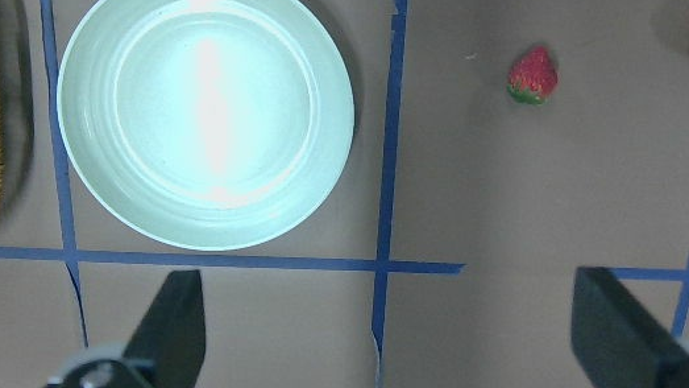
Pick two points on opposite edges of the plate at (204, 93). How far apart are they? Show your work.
Physical span ≈ 19.7 cm
Opposite edges: (62, 59), (347, 154)
Span in the image = √((347 − 62)² + (154 − 59)²) = 300 px
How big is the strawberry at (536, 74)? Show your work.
Physical span ≈ 3.4 cm
Opposite edges: (514, 97), (551, 60)
Span in the image = √((551 − 514)² + (97 − 60)²) = 52 px
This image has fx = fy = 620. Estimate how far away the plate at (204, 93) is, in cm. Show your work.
Distance from the camera = focal length × physical span / span in the image = 620 × 19.7 / 300 = 40.7 cm
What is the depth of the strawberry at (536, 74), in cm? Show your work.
Distance from the camera = focal length × physical span / span in the image = 620 × 3.4 / 52 = 40.5 cm
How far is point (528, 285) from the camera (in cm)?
47.6
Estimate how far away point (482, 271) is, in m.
0.472
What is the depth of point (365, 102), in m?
0.432
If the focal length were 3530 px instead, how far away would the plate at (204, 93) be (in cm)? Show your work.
Distance from the camera = focal length × physical span / span in the image = 3530 × 19.7 / 300 = 231.8 cm
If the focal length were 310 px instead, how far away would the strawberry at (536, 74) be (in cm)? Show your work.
Distance from the camera = focal length × physical span / span in the image = 310 × 3.4 / 52 = 20.3 cm
